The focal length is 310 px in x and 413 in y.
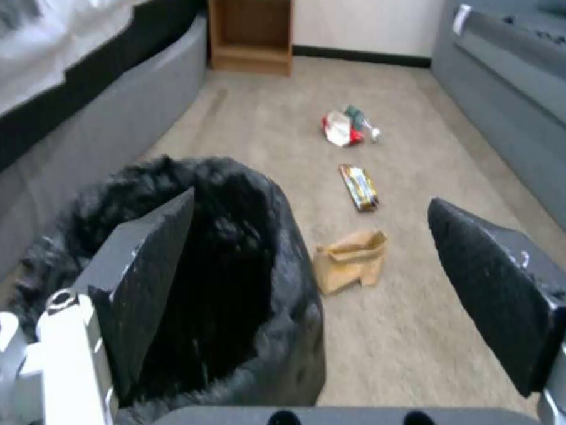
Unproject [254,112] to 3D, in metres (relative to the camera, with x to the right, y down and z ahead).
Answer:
(-0.114, -0.305, 1.240)

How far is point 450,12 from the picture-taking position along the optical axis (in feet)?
4.980

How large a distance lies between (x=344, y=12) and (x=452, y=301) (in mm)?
1438

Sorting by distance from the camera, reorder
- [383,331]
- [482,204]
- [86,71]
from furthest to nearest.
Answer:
[482,204] > [86,71] > [383,331]

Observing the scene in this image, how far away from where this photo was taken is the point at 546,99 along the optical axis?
873mm

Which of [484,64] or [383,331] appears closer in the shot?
[383,331]

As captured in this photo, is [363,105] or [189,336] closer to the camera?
[189,336]

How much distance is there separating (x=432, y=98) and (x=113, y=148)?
4.475 feet

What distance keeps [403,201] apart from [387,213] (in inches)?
3.07

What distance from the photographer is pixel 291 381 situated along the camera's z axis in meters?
0.247

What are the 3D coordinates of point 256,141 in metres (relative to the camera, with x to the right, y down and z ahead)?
(-0.094, -0.185, 1.068)

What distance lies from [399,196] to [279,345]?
748 millimetres

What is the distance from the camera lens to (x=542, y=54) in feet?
2.952

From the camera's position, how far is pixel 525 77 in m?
0.959

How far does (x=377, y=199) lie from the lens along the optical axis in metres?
0.856

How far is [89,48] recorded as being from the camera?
2.146ft

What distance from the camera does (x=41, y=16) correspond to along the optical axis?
0.483 m

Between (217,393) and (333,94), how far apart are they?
134.2 cm

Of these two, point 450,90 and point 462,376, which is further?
point 450,90

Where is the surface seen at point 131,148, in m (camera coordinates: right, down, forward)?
(-0.449, -0.142, 0.906)

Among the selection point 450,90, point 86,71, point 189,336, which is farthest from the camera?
point 450,90

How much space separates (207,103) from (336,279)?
0.881m

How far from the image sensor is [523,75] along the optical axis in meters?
0.969
